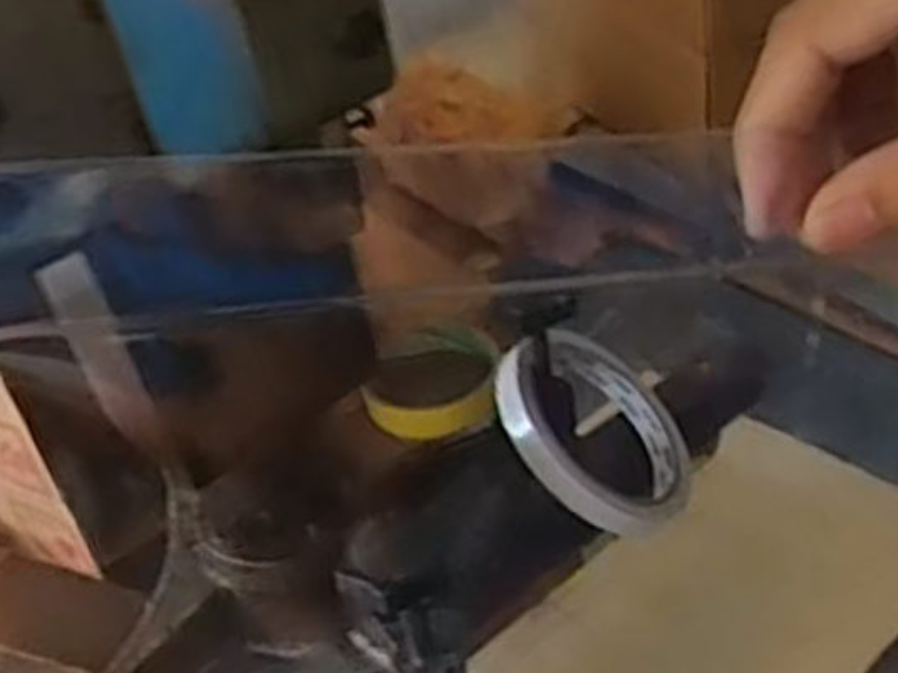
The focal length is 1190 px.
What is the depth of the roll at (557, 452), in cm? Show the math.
Endpoints: (509, 348), (677, 515)
Physical span ≈ 9.8 cm
Apparent span = √((677 − 509)² + (515 − 348)²) = 237 px
Distance from the camera = focal length × physical span / apparent span = 1190 × 9.8 / 237 = 49.2 cm
